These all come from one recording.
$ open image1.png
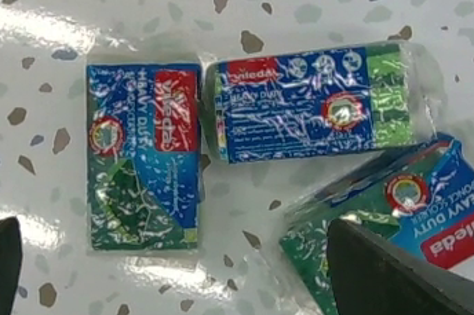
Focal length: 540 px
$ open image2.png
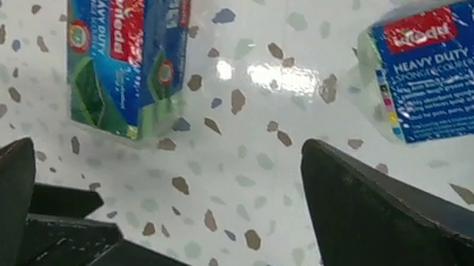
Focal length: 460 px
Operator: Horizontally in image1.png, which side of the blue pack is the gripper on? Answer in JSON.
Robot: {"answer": "right"}
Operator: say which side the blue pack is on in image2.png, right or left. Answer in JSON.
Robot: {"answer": "right"}
